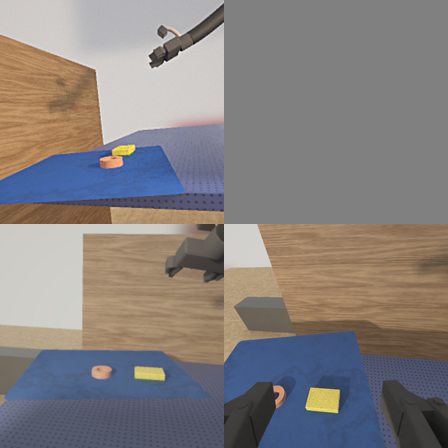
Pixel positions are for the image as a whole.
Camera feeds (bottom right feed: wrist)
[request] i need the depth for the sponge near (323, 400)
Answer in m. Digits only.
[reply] 0.355
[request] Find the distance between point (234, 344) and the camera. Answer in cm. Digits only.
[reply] 173.1
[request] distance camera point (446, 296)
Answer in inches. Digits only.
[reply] 24.0
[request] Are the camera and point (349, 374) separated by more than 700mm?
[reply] No.
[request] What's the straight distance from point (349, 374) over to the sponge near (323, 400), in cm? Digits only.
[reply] 12.0
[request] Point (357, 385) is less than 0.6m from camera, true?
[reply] Yes.
